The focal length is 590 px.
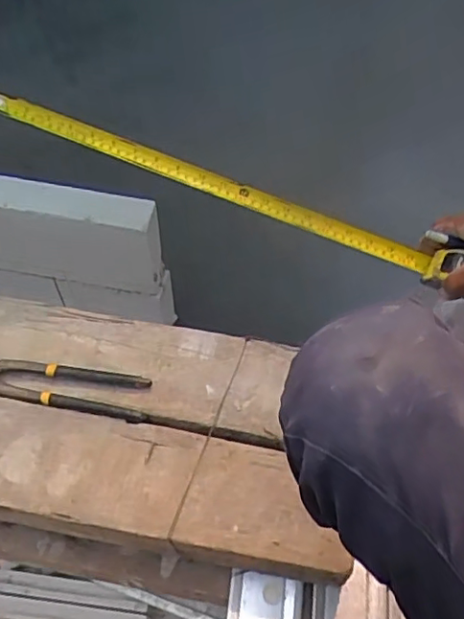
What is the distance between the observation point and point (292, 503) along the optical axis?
579 mm

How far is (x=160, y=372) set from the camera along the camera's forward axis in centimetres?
65.8

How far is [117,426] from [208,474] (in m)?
0.111

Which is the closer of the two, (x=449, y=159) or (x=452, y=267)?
(x=452, y=267)

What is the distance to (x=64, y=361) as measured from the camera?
0.691 meters

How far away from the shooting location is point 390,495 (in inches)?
11.86

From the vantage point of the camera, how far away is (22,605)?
2142 mm

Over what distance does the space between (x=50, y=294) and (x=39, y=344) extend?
607 millimetres

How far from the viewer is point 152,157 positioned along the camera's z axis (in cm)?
66.1

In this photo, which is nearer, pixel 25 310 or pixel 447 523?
pixel 447 523

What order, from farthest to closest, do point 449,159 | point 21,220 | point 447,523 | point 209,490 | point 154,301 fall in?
point 449,159 > point 154,301 > point 21,220 > point 209,490 > point 447,523

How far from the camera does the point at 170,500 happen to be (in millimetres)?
589

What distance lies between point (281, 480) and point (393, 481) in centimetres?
30.7

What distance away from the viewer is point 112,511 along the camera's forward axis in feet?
1.915

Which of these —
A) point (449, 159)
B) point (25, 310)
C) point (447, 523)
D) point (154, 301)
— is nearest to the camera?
point (447, 523)

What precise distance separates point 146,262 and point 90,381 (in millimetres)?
513

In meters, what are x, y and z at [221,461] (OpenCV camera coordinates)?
(-0.010, 0.156, 0.604)

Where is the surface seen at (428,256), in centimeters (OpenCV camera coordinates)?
(21.6, -5.8, 63.9)

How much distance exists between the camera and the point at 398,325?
332 mm

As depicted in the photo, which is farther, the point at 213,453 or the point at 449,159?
the point at 449,159

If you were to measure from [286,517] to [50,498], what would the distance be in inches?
9.10

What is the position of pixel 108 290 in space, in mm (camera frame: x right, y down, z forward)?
(-252, -38, 1236)

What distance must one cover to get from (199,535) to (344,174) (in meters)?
0.966
